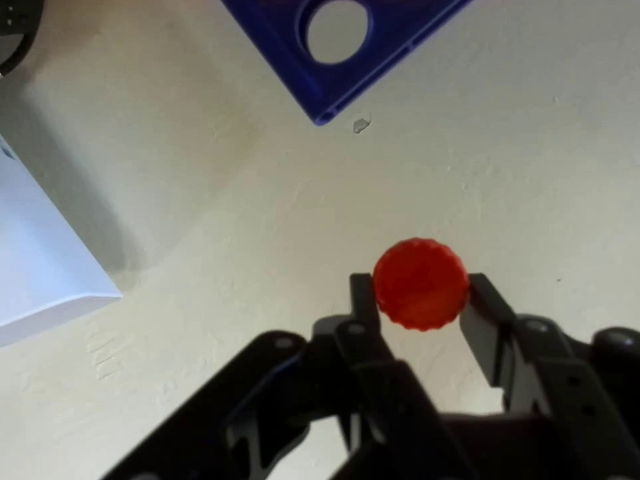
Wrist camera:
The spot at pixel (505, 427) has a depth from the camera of 9 centimeters.
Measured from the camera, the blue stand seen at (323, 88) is 17 centimeters away.
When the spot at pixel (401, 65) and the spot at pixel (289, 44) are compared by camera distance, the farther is the spot at pixel (401, 65).
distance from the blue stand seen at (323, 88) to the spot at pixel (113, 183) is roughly 30 centimeters
